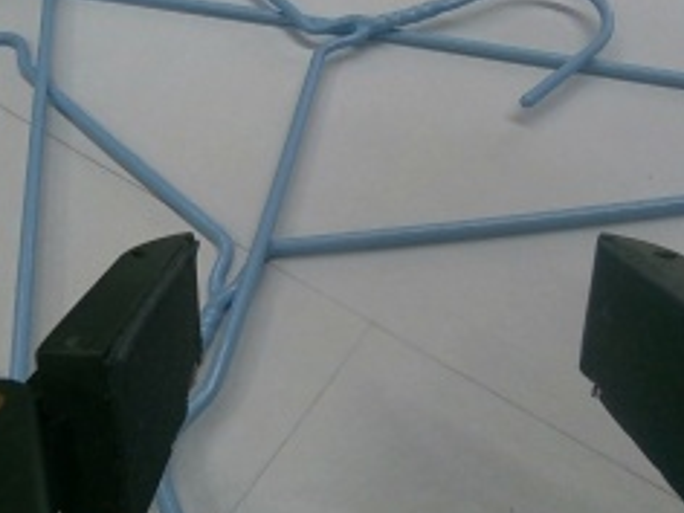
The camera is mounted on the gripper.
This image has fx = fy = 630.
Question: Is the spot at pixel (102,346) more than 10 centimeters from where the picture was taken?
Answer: no

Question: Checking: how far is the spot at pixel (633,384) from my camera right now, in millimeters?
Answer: about 90 millimeters

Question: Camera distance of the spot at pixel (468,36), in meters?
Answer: about 0.225 meters

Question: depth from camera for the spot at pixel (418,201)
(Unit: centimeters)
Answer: about 18.8 centimeters

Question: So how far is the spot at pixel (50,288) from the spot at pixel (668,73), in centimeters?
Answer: about 20.4 centimeters

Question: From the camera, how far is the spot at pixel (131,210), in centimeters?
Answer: about 19.7 centimeters

